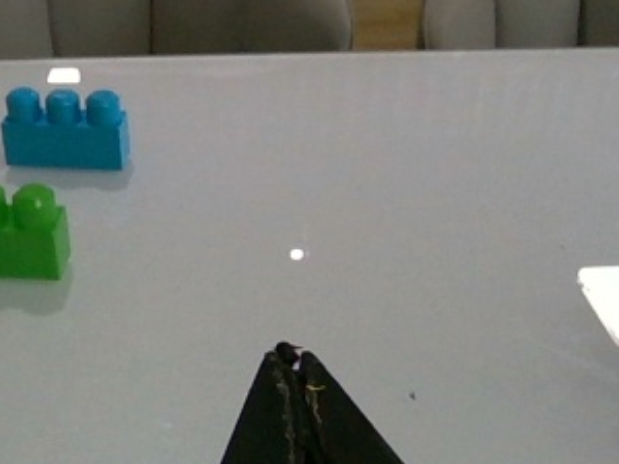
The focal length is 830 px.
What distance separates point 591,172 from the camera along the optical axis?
68.2cm

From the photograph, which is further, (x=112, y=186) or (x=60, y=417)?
(x=112, y=186)

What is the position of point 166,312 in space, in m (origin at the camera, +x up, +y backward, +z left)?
(-0.049, -0.504, 0.089)

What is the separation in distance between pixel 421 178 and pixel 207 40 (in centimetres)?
41.3

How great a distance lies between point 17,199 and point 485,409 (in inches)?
11.69

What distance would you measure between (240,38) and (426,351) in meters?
0.57

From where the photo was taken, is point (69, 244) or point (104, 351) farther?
point (69, 244)

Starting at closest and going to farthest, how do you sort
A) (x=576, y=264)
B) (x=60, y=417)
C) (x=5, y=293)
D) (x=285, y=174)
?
1. (x=60, y=417)
2. (x=5, y=293)
3. (x=576, y=264)
4. (x=285, y=174)

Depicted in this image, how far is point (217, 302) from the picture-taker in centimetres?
51.6

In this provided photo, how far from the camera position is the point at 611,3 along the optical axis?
98.8cm

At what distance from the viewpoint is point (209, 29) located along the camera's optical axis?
962 mm

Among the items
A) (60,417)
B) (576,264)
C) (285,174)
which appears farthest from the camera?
(285,174)

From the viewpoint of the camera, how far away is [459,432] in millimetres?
443

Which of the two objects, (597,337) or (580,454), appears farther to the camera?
(597,337)

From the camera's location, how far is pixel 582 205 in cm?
63.8

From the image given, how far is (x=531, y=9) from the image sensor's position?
3.168ft

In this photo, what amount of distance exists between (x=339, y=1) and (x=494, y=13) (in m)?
0.18

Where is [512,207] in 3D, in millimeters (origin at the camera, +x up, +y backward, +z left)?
(19, -633, -147)

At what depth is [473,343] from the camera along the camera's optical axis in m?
0.50

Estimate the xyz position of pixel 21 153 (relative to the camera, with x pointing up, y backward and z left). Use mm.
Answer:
(62, -630, 229)

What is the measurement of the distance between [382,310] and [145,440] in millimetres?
173

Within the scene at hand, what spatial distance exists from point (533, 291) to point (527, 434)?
12.3 cm

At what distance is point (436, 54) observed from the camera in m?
0.90
